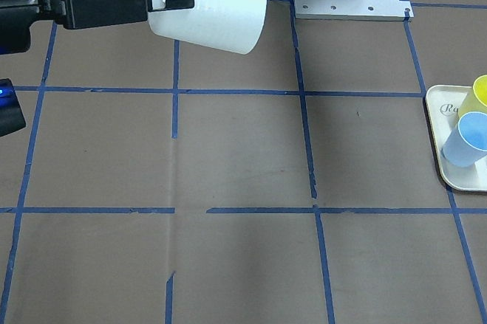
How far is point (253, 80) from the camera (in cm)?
99.2
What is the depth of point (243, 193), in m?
0.87
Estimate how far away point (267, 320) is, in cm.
76.9
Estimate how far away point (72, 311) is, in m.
0.77
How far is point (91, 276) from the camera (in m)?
0.80
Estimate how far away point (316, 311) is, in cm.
78.3
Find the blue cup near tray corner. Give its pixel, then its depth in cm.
(475, 133), 90.6 cm
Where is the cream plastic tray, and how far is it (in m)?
(444, 103), 0.980 m
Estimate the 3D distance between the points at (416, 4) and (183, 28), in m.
0.85
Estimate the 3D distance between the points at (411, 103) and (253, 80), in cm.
30.5
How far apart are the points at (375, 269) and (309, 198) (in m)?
0.15
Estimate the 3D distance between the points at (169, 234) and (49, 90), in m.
0.36
